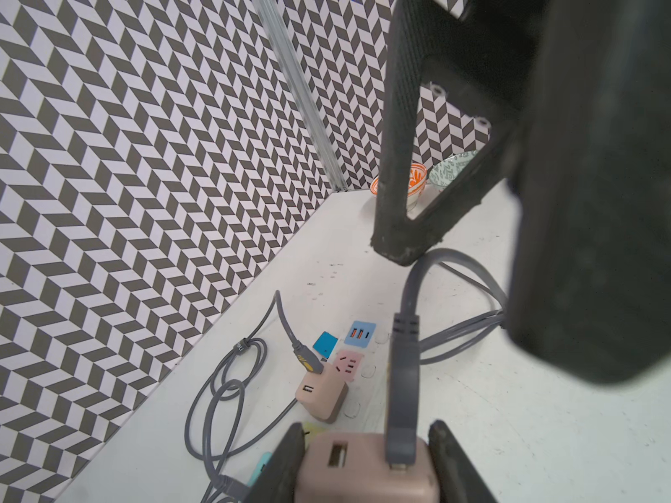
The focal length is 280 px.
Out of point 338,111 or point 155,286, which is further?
point 338,111

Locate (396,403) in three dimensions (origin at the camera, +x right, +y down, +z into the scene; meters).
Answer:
(0.016, 0.038, 0.071)

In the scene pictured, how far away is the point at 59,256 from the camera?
0.406 m

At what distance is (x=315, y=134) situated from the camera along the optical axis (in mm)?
724

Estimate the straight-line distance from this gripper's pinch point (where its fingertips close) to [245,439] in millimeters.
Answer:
313

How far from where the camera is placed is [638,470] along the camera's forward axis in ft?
0.593

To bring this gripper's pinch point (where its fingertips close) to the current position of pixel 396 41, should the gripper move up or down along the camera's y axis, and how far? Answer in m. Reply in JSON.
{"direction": "up", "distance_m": 0.119}

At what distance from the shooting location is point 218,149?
561mm

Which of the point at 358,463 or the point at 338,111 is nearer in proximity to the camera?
the point at 358,463

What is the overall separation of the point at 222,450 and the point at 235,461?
28 millimetres

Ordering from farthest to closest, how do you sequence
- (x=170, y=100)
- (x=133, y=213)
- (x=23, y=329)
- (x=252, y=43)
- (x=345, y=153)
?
(x=345, y=153) > (x=252, y=43) > (x=170, y=100) > (x=133, y=213) > (x=23, y=329)

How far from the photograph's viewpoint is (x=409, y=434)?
6.7cm

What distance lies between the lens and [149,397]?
477 mm

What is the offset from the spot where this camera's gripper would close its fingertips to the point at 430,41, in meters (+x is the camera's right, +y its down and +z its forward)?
(0.025, -0.120, 0.003)

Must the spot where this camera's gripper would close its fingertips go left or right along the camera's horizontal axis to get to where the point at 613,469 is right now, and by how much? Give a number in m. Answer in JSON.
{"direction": "right", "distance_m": 0.201}

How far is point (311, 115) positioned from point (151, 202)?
40.2cm

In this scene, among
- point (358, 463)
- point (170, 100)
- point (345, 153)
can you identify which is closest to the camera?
point (358, 463)

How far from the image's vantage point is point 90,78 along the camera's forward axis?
1.401 feet

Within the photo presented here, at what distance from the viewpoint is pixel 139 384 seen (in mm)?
474

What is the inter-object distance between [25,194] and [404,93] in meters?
0.498

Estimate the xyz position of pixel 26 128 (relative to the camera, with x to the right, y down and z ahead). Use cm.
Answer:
(-37.7, -14.0, 38.5)

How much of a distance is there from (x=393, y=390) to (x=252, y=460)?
1.054 ft

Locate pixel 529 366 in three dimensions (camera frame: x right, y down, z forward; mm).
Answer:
(193, 107, 263)

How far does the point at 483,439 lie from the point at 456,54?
27.6cm

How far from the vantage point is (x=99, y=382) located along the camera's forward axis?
1.435 ft

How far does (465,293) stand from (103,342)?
20.92 inches
